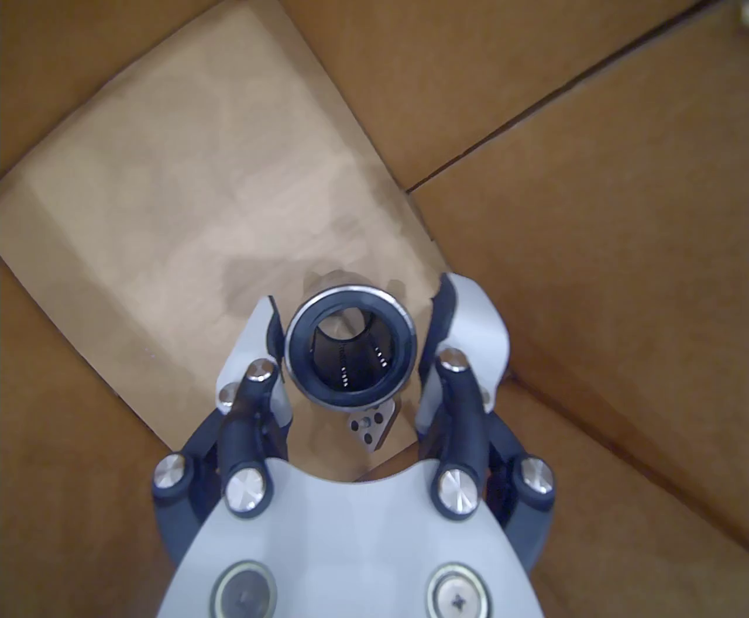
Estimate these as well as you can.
### How do the flanged linear bearing at x=313, y=385 and the brown paper sheet at x=175, y=176 compare, which is closer to the camera?
flanged linear bearing

